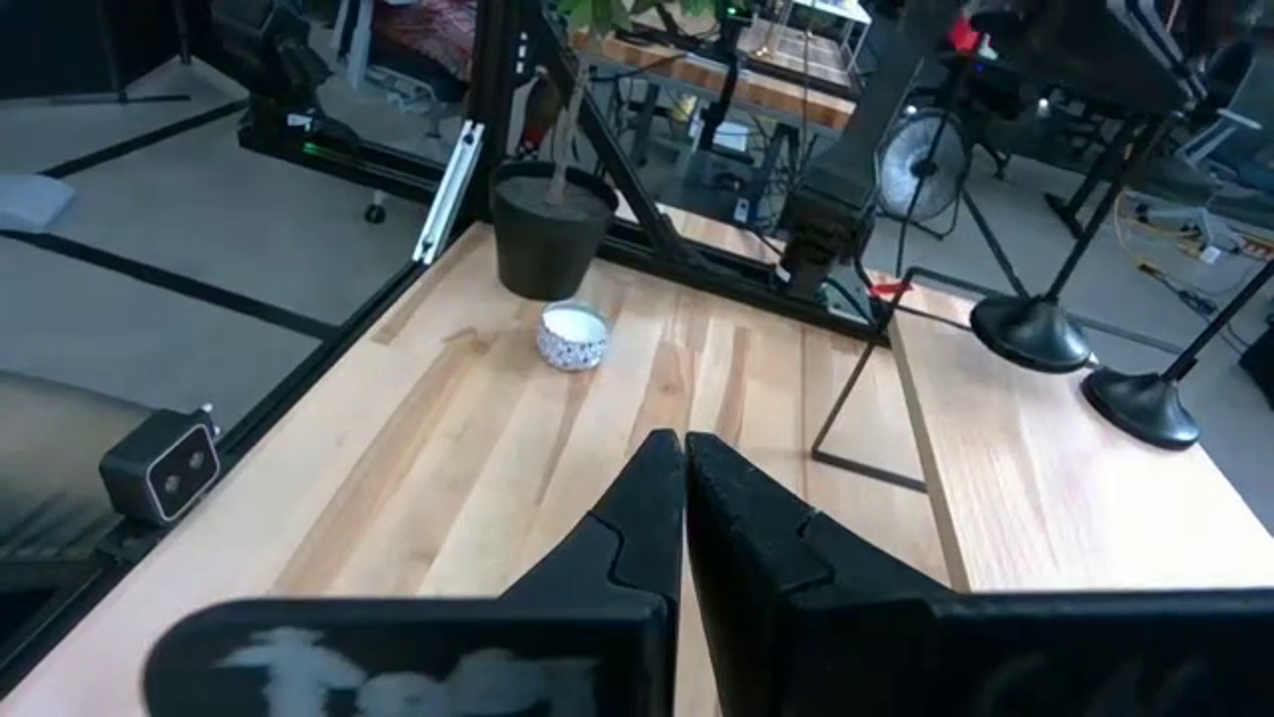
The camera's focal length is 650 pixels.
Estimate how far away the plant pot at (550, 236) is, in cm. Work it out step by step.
Actual size ~ 9.8 cm
Opposite edges: (496, 231), (606, 231)
Size in the image = 606 - 496 = 110 px
Distance = focal length * actual size / size in the image = 650 * 9.8 / 110 = 57.9 cm
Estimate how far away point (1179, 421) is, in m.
0.402
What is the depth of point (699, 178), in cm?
266.9
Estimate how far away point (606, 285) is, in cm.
66.7
